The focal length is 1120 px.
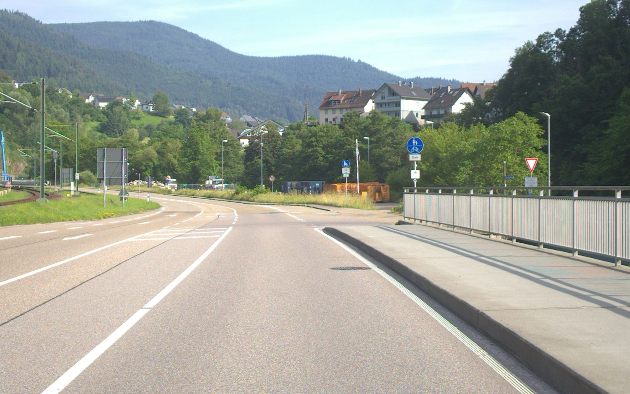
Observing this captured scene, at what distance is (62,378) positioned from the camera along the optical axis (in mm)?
8756

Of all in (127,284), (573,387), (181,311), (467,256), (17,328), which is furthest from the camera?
(467,256)

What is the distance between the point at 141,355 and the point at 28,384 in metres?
1.52

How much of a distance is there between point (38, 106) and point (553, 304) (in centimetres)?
5763

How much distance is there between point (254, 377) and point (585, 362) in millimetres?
2555

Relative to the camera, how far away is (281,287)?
16.7 metres

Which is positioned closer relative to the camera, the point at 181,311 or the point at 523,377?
the point at 523,377

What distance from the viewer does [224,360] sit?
31.7 ft

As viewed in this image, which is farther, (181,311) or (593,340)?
(181,311)

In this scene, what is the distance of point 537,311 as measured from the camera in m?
11.6

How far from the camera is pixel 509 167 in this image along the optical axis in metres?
72.1

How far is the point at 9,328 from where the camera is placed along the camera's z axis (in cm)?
1180

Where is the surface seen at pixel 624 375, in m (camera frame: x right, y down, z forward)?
(2.15, 1.25, 7.73)

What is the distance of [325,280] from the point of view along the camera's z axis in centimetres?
1806

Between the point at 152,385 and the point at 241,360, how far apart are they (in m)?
1.40

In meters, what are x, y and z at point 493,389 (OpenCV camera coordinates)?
(1.33, 1.45, 8.31)

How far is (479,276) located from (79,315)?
610cm

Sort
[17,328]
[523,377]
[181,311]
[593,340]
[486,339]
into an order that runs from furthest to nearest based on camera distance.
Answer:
[181,311], [17,328], [486,339], [593,340], [523,377]

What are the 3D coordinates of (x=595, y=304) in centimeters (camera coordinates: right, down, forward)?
(306, 120, 1219)

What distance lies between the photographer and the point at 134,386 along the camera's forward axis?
8.34 meters

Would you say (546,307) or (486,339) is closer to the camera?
(486,339)

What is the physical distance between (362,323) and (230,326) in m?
1.46

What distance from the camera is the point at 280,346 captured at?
10518 mm
